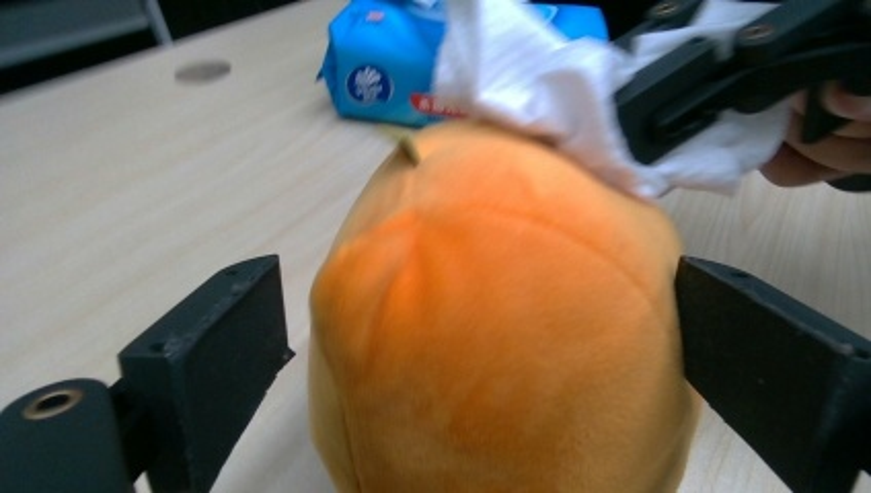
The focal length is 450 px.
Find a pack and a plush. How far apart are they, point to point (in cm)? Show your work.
Pack: pixel (379, 70), depth ≈ 30.9 cm
Plush: pixel (494, 339), depth ≈ 8.5 cm
Gap across the image ≈ 14.9 cm
Depth gap = 30.9 − 8.5 = 22.4 cm
Straight-line distance = √(gap across the image² + depth gap²) = √(14.9² + 22.4²) = 26.9 cm
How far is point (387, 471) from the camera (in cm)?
8.9
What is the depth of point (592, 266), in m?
0.09
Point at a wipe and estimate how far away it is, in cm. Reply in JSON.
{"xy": [535, 85], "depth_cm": 10.4}
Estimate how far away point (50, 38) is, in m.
1.53
